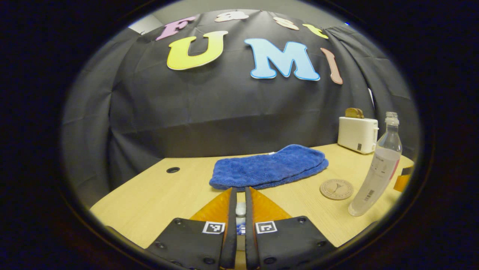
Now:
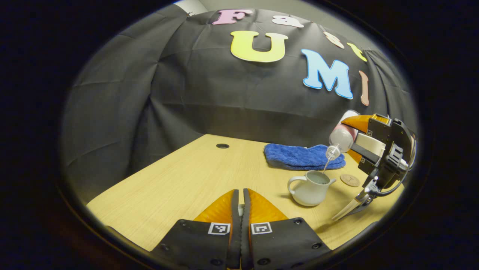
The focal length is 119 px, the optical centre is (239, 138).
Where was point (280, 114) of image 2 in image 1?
[231, 119]
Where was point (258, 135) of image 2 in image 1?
[217, 150]
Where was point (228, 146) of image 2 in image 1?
[179, 169]
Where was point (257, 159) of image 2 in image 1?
[202, 182]
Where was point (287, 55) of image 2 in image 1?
[228, 50]
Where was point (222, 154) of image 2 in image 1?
[167, 181]
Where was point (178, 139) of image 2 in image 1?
[142, 166]
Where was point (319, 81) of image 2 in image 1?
[271, 69]
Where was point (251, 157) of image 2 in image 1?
[197, 179]
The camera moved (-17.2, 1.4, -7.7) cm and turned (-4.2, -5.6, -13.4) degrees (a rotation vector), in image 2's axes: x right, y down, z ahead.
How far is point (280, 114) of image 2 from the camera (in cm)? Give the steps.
Same point in image 1: (231, 119)
Lens distortion: too large to triangulate
Estimated depth ≈ 58.3 cm
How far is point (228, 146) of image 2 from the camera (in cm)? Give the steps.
Same point in image 1: (179, 169)
Lens distortion: too large to triangulate
Estimated depth ≈ 53.1 cm
